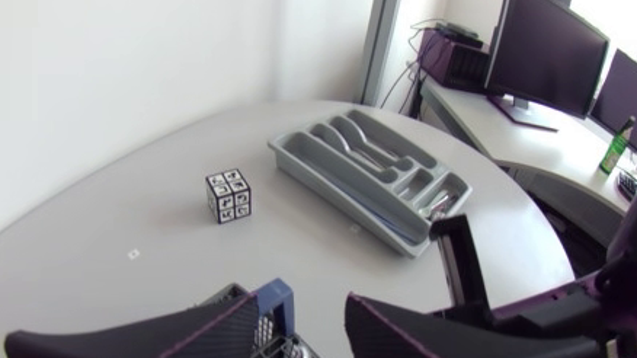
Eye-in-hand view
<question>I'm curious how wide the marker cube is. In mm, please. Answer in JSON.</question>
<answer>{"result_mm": 72}</answer>
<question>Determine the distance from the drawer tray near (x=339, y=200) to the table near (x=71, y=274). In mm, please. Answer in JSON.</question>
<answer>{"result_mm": 474}</answer>
